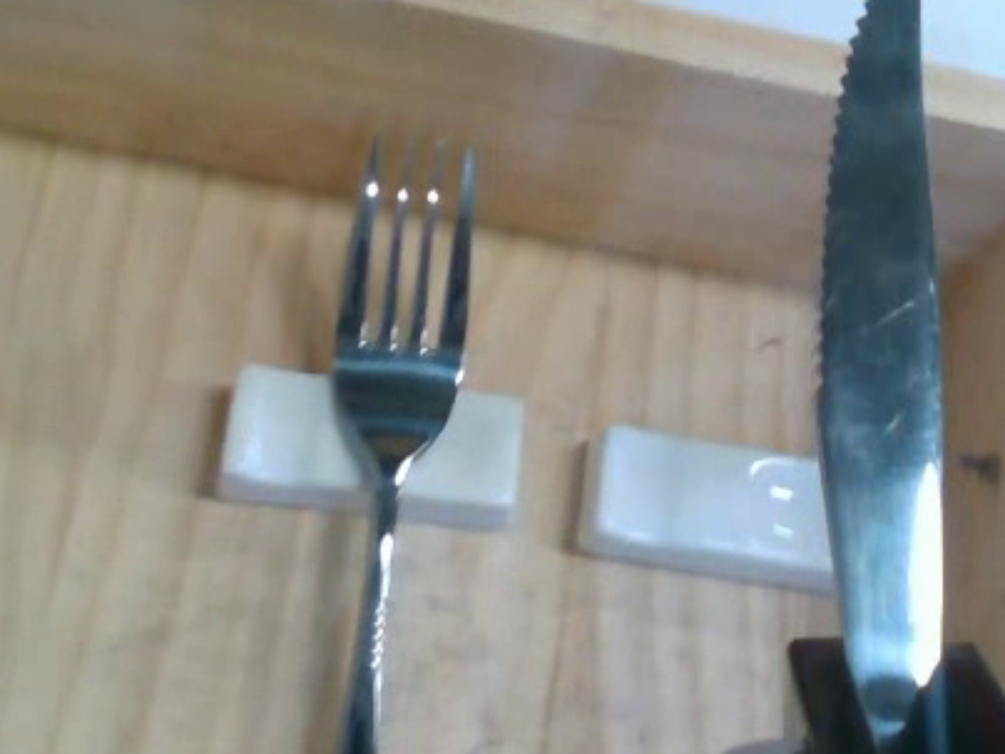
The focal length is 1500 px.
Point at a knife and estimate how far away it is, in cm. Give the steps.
Position in the image: (881, 384)
Edges: (822, 339), (939, 339)
Size in the image = 939 - 822 = 117 px
True size ~ 1.3 cm
Distance from the camera = focal length * true size / size in the image = 1500 * 1.3 / 117 = 16.7 cm
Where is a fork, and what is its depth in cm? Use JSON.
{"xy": [379, 561], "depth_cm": 36.9}
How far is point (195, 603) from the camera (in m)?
0.372
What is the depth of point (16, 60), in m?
0.381
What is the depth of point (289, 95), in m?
0.382
